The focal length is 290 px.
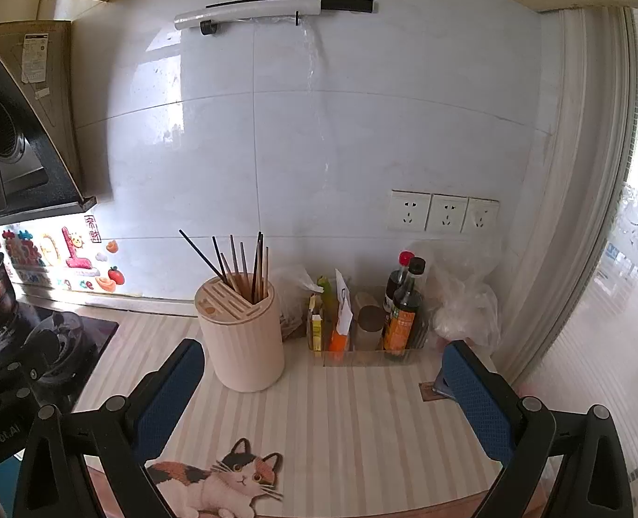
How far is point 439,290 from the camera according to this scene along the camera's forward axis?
0.571 metres

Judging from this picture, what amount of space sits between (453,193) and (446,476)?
1.756 ft

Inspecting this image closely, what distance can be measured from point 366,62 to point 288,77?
0.120 metres

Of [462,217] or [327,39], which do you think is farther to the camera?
[462,217]

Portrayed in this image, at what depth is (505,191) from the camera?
0.476 m

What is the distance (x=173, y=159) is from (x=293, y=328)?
1.402 feet

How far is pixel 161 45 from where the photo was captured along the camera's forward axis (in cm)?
31.8

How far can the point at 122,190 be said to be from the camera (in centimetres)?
46.8

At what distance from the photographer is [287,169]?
455mm

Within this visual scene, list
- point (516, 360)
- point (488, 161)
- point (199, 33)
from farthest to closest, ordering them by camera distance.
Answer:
point (516, 360) > point (488, 161) > point (199, 33)

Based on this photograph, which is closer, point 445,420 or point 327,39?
point 327,39

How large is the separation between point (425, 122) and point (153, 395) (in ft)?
1.567

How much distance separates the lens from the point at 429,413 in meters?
0.490

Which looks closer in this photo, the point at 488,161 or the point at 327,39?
the point at 327,39

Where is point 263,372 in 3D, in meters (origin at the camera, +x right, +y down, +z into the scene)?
(-0.103, 0.208, 0.491)

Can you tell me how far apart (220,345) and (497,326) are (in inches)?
21.49

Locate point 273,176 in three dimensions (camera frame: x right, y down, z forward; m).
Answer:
(-0.077, -0.138, 0.462)

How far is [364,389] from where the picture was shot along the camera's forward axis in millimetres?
541

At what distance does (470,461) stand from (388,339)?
32.5 cm

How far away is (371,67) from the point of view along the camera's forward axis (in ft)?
1.161

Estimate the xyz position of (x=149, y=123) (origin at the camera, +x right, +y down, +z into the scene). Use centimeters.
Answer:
(-30.1, -23.7, 39.9)

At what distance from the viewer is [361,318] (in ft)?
1.909

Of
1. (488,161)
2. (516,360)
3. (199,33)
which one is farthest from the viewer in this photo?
(516,360)
